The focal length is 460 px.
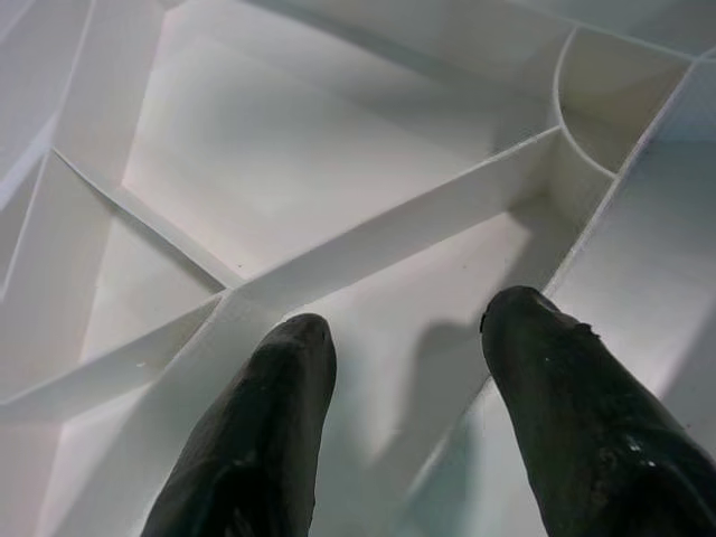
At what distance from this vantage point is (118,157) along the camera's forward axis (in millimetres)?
198

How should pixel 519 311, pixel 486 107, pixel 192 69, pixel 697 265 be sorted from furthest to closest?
1. pixel 192 69
2. pixel 486 107
3. pixel 697 265
4. pixel 519 311

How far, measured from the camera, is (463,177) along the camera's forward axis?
0.422 ft

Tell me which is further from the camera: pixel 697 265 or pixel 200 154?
pixel 200 154

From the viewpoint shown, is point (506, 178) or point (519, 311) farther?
point (506, 178)

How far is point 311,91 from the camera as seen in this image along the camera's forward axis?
0.186 m

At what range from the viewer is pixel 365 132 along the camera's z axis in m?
0.171

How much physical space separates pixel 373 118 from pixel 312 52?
0.048 meters

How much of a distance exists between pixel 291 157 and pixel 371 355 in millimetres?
86

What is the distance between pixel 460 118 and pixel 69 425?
0.174 meters

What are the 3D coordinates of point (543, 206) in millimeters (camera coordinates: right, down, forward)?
(54, -18, 137)

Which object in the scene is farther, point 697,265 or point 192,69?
point 192,69

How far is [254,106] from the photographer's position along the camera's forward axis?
0.634 feet

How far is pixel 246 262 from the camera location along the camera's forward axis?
0.163 m

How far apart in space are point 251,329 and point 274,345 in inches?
2.66

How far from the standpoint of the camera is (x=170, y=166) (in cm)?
19.3

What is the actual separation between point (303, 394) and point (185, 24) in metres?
0.222

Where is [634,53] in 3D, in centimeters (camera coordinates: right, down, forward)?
(7.0, -5.5, 11.6)

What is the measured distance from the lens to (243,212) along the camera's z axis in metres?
0.174

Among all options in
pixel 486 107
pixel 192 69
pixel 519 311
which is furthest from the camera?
pixel 192 69

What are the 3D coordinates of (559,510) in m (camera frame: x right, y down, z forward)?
(0.029, 0.036, 0.067)

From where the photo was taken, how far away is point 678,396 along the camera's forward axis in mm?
114

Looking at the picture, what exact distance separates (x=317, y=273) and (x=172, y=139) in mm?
108
